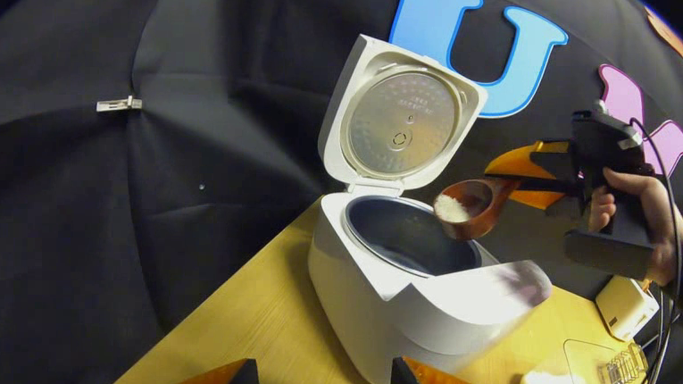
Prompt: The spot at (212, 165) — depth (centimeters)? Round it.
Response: 62 cm

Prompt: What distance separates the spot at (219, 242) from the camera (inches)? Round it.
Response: 27 in

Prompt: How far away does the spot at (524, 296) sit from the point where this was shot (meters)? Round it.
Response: 0.23 m

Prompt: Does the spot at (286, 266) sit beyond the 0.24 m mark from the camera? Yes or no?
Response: yes

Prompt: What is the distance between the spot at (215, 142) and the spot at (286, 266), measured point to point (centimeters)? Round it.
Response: 36 cm

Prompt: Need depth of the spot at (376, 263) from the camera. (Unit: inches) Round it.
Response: 11 in

